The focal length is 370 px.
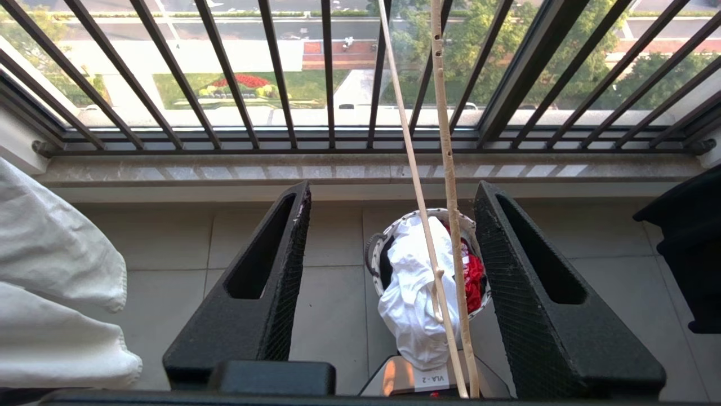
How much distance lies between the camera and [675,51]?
102.5 centimetres

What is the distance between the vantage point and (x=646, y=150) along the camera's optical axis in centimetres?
137.8

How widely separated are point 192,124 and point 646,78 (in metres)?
1.476

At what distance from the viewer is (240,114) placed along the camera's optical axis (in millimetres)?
1122

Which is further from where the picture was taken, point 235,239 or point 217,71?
point 235,239

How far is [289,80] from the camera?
3.413 ft

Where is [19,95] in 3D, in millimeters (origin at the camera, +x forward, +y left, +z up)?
(1057, 990, 325)

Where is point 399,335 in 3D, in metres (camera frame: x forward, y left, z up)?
(1.082, -0.113, -0.375)

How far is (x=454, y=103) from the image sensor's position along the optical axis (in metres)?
1.100

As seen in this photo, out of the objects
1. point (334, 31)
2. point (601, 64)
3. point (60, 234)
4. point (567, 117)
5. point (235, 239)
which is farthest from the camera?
point (235, 239)

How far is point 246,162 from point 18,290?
0.801 metres

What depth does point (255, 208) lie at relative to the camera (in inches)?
60.76

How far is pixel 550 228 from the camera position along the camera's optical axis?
1.532 metres

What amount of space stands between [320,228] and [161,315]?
27.14 inches

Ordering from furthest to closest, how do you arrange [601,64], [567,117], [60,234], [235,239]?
1. [235,239]
2. [567,117]
3. [601,64]
4. [60,234]

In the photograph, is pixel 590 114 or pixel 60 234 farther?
pixel 590 114

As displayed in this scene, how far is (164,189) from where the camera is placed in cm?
140.3

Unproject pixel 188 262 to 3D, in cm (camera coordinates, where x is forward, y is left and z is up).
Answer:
(146.6, 69.2, -21.8)

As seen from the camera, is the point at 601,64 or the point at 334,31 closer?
the point at 334,31

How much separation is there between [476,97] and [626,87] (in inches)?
19.30

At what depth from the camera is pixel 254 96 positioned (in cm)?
111.1

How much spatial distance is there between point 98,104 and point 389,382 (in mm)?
1186

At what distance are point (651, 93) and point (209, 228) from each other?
1669 mm
